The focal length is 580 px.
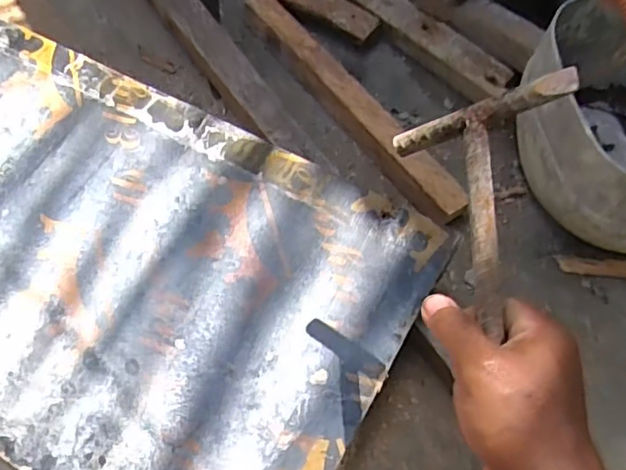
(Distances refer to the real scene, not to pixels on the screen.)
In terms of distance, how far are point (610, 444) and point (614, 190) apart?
0.917 feet

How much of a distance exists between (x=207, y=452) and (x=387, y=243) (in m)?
0.26

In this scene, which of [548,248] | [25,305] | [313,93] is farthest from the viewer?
[313,93]

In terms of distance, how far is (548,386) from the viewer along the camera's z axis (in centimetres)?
28.5

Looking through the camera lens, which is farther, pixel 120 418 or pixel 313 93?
pixel 313 93

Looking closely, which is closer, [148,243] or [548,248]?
[148,243]

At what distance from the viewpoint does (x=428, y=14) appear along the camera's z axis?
2.776 ft

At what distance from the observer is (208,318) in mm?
554

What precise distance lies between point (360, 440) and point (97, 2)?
2.429 ft

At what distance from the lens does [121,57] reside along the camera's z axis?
0.84m

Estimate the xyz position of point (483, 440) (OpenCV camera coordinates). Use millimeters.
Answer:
(84, 102, 285)

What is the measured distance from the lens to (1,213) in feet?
2.02

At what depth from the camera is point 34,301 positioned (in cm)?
57.3

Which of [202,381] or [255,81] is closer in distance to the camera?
[202,381]

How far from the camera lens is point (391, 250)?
22.97 inches

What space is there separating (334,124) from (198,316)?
1.177 feet

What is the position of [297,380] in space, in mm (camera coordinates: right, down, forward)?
(-15, 133, 525)

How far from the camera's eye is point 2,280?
58.5 cm

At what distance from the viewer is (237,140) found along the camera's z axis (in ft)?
2.13

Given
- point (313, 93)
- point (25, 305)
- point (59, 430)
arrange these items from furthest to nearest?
point (313, 93) > point (25, 305) > point (59, 430)

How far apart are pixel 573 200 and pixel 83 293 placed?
1.738ft

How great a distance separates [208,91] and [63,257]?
1.109 ft

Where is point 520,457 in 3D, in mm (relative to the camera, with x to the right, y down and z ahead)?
(100, 107, 277)
